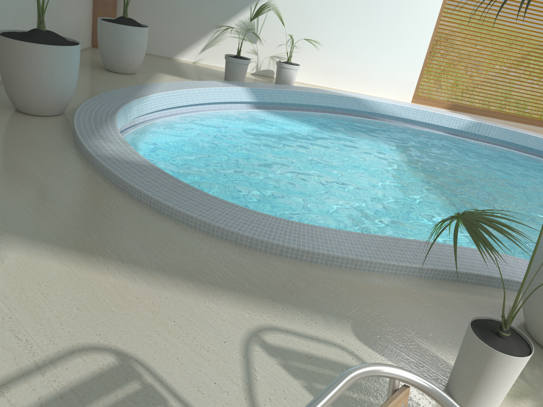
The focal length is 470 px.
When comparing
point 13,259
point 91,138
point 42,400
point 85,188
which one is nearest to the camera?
point 42,400

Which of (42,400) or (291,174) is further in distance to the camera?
(291,174)

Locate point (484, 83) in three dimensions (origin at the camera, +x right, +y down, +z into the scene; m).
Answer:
(6.74, -3.79, 14.89)

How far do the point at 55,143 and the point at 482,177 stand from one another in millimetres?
5042

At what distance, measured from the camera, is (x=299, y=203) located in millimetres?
4180

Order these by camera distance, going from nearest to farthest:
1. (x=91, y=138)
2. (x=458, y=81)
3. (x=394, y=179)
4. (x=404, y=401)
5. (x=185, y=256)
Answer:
(x=404, y=401) < (x=185, y=256) < (x=91, y=138) < (x=394, y=179) < (x=458, y=81)

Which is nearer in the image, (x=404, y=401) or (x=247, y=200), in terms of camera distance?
(x=404, y=401)

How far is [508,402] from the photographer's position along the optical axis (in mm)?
2009

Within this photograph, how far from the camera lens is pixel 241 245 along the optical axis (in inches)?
110

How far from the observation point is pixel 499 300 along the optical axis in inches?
109

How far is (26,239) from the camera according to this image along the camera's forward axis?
7.93 feet

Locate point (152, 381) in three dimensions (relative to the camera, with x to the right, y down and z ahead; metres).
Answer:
(-0.44, 0.66, 1.74)

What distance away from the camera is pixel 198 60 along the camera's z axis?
8262 mm

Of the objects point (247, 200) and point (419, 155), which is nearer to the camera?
point (247, 200)

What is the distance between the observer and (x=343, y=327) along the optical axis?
226cm

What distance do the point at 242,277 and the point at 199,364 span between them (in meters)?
0.67

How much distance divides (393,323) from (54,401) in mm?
1560

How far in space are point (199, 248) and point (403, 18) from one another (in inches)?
276

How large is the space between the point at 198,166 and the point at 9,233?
7.36 feet

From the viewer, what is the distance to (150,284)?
227cm

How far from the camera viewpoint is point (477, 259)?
9.98ft

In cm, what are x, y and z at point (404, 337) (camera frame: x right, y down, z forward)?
(65, 65, 228)

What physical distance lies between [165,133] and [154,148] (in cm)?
53
